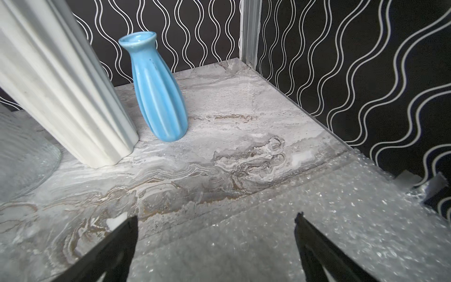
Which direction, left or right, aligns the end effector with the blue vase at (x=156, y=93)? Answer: That's left.
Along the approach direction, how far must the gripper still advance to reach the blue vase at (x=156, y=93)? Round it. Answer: Close to 12 cm.
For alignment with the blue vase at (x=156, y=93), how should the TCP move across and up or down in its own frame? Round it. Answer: You'd move 7 cm to the left and 5 cm up.
